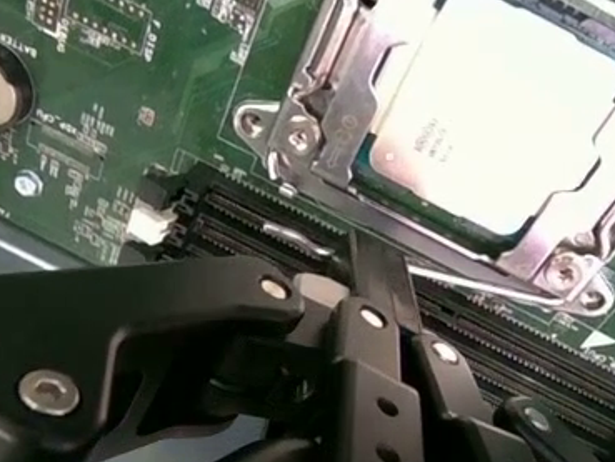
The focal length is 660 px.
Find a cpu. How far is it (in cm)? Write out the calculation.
Position in the image: (504, 95)
Opposite edges: (448, 210), (552, 24)
Apparent size = √((552 - 448)² + (210 - 24)²) = 213 px
True size ≈ 4.4 cm
Depth = focal length · true size / apparent size = 660 · 4.4 / 213 = 13.6 cm
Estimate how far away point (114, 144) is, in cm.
17.2
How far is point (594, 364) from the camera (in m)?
0.175
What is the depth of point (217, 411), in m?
0.115
